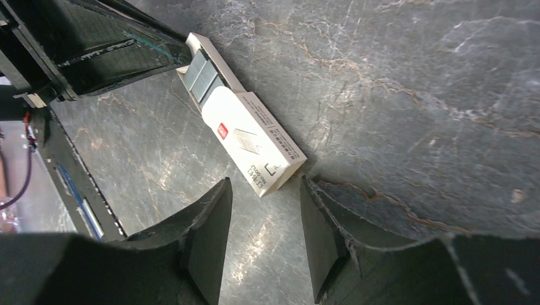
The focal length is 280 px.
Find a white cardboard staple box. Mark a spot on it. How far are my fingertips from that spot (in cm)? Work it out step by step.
Where the fingertips would meet: pixel (265, 184), depth ≈ 15.0 cm
White cardboard staple box: pixel (265, 152), depth ≈ 14.5 cm
Ahead = object depth − fingertip depth = 14.5 − 15.0 = -0.5 cm
Right of the fingertips ≈ 0.0 cm
Down from the fingertips ≈ -1.7 cm
Total distance = √(ahead² + right² + down²) = √((-0.5)² + 0.0² + (-1.7)²) = 1.8 cm
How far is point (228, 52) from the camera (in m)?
0.179
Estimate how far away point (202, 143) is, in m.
0.207
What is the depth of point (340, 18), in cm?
13.0
